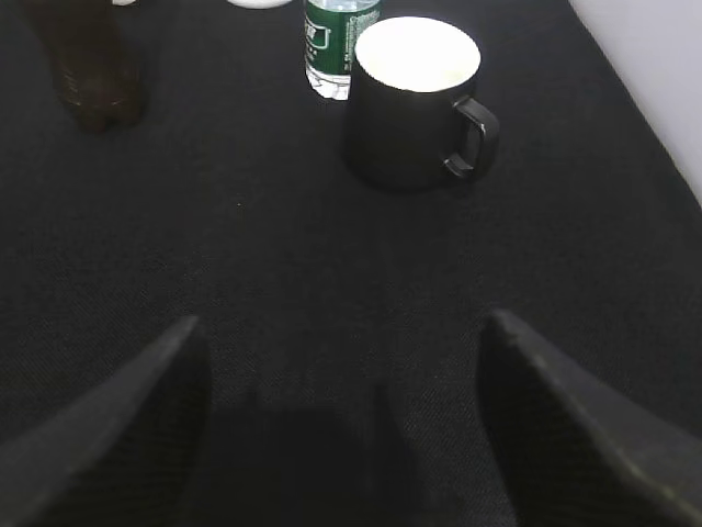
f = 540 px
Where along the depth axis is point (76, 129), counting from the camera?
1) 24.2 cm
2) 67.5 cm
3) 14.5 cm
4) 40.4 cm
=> 4
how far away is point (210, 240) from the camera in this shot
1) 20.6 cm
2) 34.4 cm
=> 2
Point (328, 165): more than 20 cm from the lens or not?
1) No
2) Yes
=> 2
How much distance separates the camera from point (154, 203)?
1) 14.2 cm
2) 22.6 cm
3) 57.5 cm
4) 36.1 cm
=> 4
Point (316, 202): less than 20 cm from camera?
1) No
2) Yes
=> 1
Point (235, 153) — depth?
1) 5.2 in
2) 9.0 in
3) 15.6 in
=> 3
